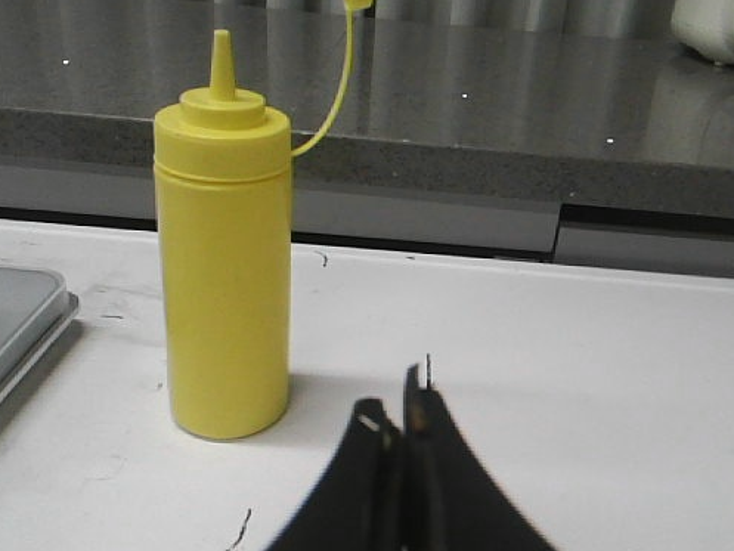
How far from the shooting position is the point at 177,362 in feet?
1.208

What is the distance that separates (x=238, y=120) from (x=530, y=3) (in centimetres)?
90.0

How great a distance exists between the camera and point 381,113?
0.620 m

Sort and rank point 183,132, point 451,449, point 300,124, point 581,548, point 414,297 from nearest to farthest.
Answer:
1. point 451,449
2. point 183,132
3. point 581,548
4. point 414,297
5. point 300,124

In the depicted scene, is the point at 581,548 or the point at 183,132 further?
the point at 581,548

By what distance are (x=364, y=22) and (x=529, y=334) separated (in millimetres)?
708

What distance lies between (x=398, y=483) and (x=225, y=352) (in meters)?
0.277

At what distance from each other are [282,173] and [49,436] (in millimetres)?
184

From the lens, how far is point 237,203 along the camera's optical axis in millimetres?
318

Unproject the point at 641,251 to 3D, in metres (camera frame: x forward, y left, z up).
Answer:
(0.591, -0.225, 0.019)

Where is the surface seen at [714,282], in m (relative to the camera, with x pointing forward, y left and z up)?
(0.576, -0.277, -0.006)

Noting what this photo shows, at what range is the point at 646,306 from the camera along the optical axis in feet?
1.767

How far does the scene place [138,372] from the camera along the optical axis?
432 millimetres

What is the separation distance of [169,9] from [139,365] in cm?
74.1

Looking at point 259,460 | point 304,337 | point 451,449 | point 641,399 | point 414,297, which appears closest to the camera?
point 451,449

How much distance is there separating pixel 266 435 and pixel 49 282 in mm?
167

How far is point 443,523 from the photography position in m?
0.077

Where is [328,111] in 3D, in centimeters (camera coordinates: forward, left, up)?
(62.4, 3.3, 14.1)

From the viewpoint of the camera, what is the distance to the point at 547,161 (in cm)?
54.4

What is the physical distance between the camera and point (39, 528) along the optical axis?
1.077 feet

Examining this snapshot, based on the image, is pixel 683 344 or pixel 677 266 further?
pixel 677 266

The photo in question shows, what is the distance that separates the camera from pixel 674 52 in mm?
1013

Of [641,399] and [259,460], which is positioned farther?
[641,399]
